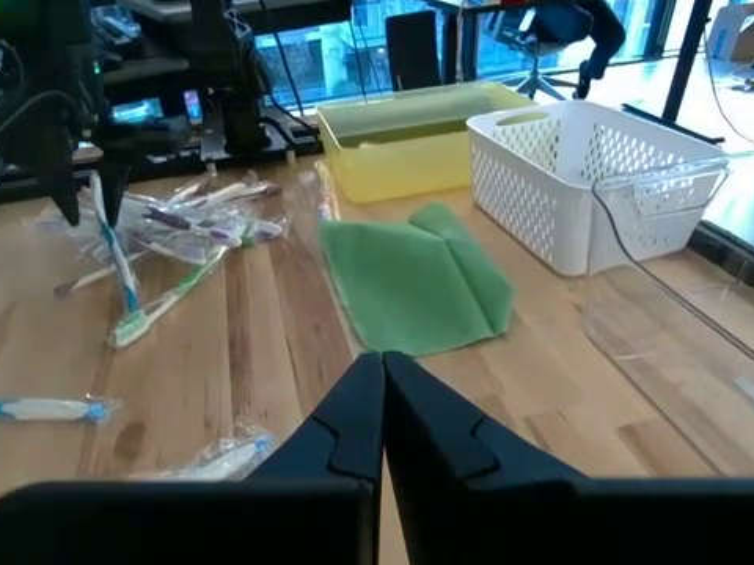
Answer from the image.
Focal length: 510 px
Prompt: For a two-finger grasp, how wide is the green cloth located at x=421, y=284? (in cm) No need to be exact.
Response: 13 cm, roughly.

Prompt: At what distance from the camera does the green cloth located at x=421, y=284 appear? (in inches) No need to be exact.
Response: Approximately 16 in.

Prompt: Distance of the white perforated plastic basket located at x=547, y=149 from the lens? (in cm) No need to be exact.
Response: About 55 cm from the camera.

